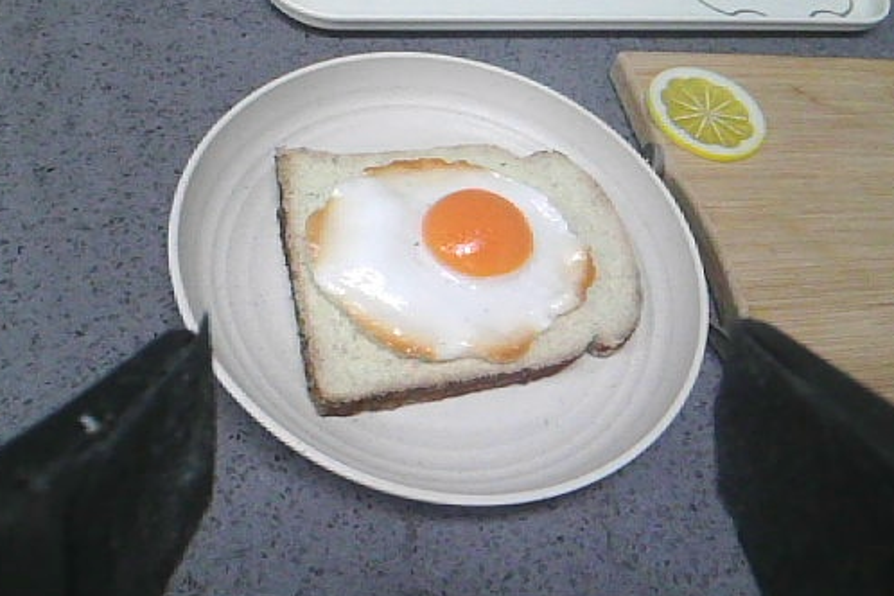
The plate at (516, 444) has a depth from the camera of 11.9 inches.
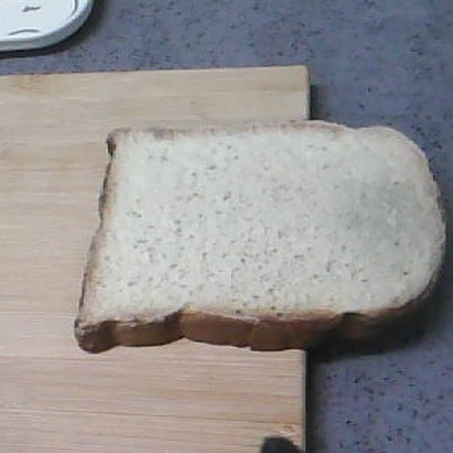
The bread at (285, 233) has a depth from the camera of 11.4 inches.
